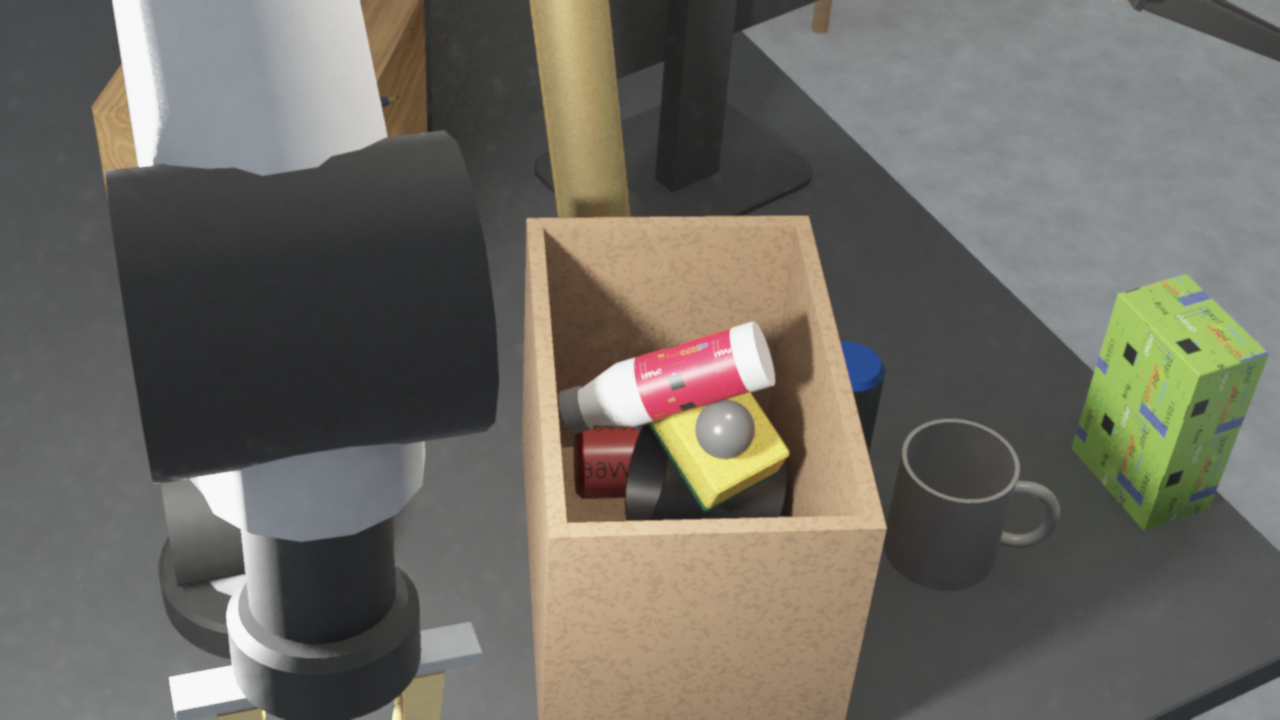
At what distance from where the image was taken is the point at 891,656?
4.287ft

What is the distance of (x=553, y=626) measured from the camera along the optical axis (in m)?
1.131

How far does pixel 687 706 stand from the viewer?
1197 millimetres

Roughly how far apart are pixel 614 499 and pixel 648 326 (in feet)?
0.453

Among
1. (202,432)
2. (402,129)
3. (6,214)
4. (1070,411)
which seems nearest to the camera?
(202,432)

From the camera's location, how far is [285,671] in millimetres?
673

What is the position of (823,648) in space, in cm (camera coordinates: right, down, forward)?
(11.6, 18.2, 116.9)

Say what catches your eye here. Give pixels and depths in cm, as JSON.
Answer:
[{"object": "monitor", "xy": [691, 138], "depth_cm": 164.8}, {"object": "box", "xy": [1167, 400], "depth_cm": 134.2}]

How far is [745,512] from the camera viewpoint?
1309 mm

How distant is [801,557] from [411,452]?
1.653 feet

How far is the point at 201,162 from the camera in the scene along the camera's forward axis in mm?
600

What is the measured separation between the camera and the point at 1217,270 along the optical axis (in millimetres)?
2699

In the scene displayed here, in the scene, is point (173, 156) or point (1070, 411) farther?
point (1070, 411)

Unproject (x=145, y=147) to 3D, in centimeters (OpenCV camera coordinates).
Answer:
(-25.8, -11.1, 96.6)

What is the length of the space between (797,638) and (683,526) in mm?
128

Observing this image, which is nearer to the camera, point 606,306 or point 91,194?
point 606,306

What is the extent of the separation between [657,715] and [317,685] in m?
0.553

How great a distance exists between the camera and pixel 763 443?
125.5cm
